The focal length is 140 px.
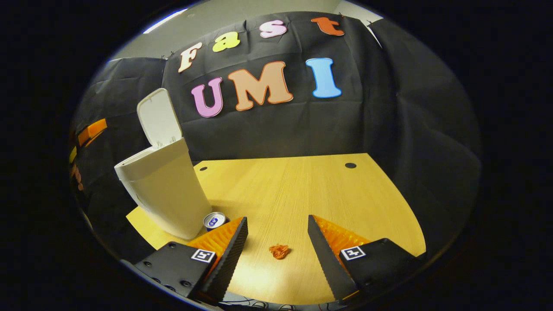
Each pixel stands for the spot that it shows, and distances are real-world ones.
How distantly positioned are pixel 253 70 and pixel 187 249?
0.940m

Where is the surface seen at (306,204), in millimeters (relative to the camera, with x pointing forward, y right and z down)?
(395, 100, 113)

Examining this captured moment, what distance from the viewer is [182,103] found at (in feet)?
2.734

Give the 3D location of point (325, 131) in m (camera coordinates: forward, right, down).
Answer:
(0.718, 0.292, -0.236)

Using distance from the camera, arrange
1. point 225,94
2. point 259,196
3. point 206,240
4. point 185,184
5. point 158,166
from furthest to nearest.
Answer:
point 225,94 > point 259,196 > point 185,184 > point 158,166 > point 206,240

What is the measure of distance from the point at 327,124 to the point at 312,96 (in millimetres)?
190

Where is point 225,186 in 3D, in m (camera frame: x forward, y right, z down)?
(0.564, -0.193, 0.077)

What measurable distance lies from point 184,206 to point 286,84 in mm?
791

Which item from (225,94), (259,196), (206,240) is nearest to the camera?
(206,240)

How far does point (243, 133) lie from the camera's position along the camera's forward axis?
33.27 inches

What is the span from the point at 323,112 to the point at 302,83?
0.730ft

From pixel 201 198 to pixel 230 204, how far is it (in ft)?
0.360

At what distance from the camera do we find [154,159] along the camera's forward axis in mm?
217

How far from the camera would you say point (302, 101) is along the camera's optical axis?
677mm

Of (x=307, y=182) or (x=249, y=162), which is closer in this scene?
(x=307, y=182)

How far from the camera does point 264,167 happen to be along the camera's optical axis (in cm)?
69.1

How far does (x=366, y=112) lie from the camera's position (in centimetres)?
60.3

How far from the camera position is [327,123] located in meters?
0.696

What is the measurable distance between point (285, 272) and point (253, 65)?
1043mm

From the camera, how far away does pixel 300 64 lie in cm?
57.5

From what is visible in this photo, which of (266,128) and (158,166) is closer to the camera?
(158,166)

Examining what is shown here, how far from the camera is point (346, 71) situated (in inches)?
20.59

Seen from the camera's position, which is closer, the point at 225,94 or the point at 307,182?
the point at 307,182
